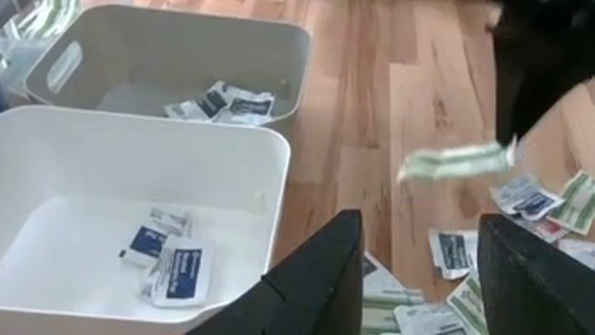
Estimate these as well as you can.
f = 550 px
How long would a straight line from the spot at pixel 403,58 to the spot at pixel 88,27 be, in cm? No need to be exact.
31
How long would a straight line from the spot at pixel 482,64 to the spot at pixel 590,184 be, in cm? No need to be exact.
20
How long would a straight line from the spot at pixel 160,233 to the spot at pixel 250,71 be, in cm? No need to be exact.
18
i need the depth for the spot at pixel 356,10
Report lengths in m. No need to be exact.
0.67
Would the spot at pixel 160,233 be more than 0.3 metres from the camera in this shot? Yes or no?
yes
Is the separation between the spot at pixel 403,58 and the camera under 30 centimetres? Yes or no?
no
